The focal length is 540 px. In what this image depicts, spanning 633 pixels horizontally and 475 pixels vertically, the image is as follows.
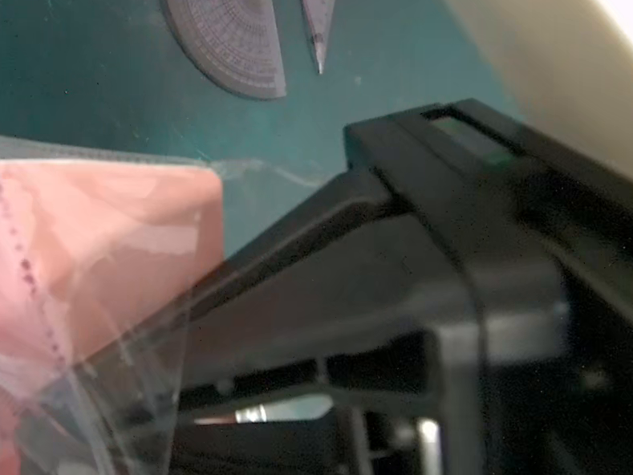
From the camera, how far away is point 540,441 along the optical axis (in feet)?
0.29

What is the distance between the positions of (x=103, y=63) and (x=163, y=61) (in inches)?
1.07

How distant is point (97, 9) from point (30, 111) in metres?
0.05

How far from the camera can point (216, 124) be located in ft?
0.78

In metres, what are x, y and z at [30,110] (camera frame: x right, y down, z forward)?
(-0.106, -0.046, 0.183)

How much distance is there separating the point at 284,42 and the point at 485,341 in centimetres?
20.9

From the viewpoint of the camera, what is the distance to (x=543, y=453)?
89 mm

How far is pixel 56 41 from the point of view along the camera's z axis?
19.1 cm

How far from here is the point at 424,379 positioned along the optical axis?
3.41 inches

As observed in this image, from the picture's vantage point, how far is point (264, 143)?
9.97 inches

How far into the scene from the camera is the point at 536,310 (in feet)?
0.28

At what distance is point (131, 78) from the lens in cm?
21.1

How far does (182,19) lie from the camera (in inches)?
8.98

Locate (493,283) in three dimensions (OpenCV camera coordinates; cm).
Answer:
(2.2, 0.6, 8.5)

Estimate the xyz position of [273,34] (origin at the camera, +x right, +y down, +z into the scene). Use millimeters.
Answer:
(-21, -89, 259)
